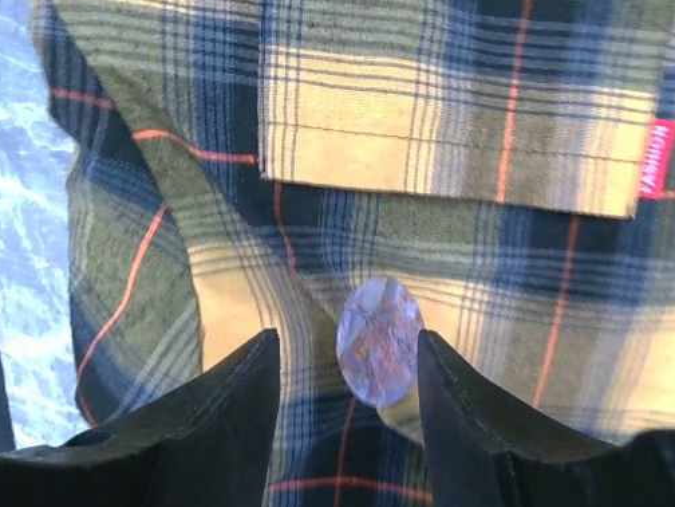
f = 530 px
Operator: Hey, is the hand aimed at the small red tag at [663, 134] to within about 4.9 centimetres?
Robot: no
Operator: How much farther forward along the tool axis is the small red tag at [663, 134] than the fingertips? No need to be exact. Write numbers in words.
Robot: six centimetres
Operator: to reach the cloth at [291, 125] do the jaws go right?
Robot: no
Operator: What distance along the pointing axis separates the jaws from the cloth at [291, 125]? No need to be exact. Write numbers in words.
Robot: five centimetres
